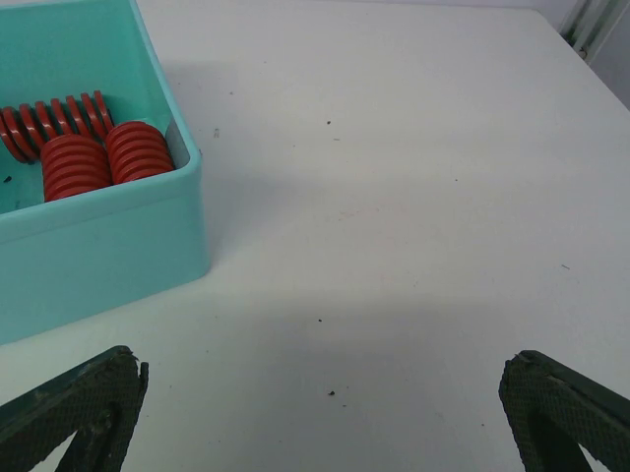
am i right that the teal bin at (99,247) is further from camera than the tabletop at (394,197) no
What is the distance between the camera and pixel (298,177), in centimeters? About 22cm.
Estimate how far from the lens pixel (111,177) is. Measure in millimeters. About 184mm.
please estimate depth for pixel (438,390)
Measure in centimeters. Maybe 16cm.
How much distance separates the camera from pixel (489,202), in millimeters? The depth is 223mm.
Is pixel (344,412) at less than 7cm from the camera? no
